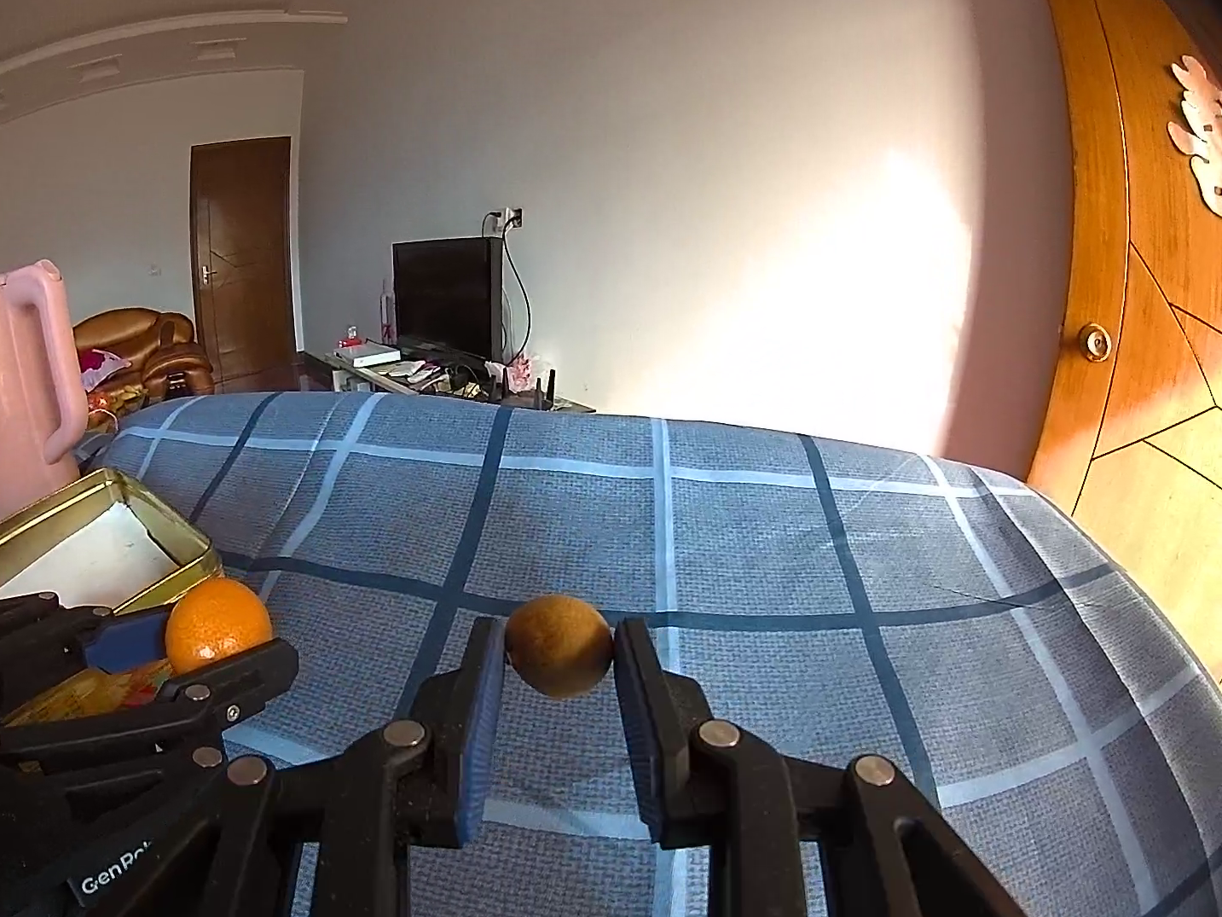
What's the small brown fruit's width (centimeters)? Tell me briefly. Just about 2.7 cm.
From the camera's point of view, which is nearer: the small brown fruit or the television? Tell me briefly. The nearer one is the small brown fruit.
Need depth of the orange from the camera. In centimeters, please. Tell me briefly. About 13.6 cm.
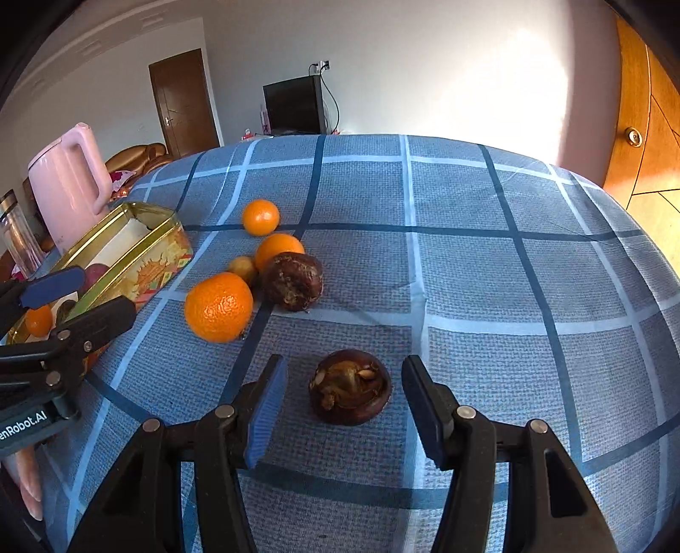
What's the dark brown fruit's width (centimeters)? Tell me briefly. Just about 4.0 cm.
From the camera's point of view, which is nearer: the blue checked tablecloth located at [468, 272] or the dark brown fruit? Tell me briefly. The nearer one is the dark brown fruit.
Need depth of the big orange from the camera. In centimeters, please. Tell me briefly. About 13.9 cm.
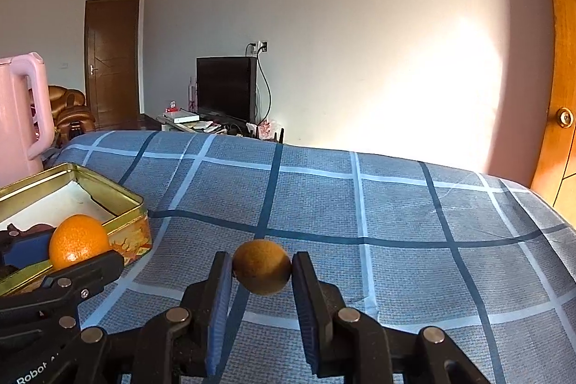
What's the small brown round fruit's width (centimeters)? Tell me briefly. Just about 2.4 cm.
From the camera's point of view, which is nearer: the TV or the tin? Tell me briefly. The nearer one is the tin.
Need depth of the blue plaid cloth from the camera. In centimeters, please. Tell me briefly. About 27.7 cm.
